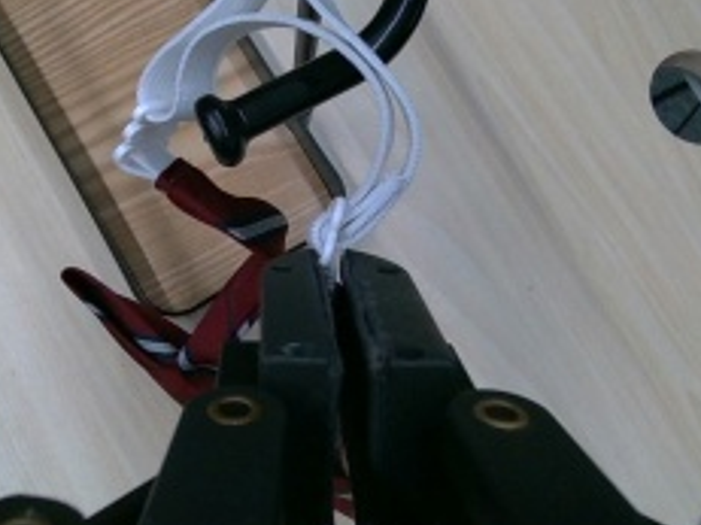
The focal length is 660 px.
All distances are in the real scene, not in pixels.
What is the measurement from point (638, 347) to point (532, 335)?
0.165ft

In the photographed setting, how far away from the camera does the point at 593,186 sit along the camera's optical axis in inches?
13.13

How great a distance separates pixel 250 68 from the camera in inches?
11.87

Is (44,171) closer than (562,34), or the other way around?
(44,171)

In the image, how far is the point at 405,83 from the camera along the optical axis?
0.325 meters

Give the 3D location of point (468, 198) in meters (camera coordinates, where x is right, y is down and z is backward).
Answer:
(0.055, -0.030, -0.322)

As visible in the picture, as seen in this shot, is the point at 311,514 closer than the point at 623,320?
Yes

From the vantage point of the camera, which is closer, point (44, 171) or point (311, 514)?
point (311, 514)

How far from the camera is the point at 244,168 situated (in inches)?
11.65

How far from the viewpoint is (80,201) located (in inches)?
11.41

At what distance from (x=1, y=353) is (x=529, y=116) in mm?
271

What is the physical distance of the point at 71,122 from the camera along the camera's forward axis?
0.285m

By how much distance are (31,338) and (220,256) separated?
0.092 m

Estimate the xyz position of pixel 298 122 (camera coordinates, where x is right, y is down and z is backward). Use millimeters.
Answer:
(-24, -63, -298)

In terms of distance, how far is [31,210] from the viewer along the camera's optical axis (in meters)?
0.285

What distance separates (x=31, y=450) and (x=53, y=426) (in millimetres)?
14

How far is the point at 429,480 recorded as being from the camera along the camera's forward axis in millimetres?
77
